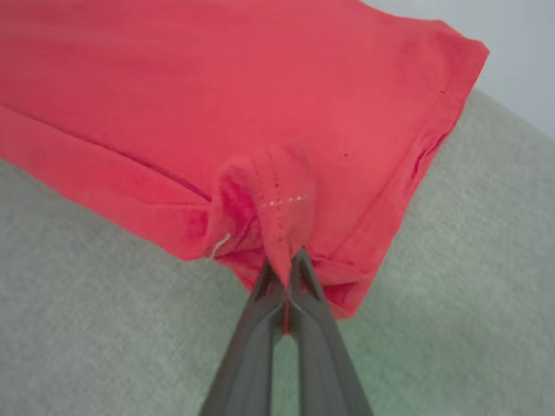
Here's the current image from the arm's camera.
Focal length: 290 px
From this vantage point, how far off is pixel column 353, row 193, in millimetres? Number only. Answer: 166
Please report the distance between the lens and pixel column 105, row 256. Measure in millimetres. Number only. Answer: 151
Pixel column 327, row 156 or pixel column 377, row 382, farther from camera? Answer: pixel column 327, row 156
Which of pixel column 186, row 311 or pixel column 48, row 34 is the shorter distance from the camera? Answer: pixel column 186, row 311
What depth does the camera see pixel column 358, row 216 at, in millimetres? Number only. Answer: 161
Using depth, how far is pixel column 358, row 216 from pixel column 105, row 256, in millimetres? Number only. Answer: 140
Measure pixel column 186, row 311 to pixel column 353, row 193, straight line. Measure in millimetres. Number only. Answer: 111
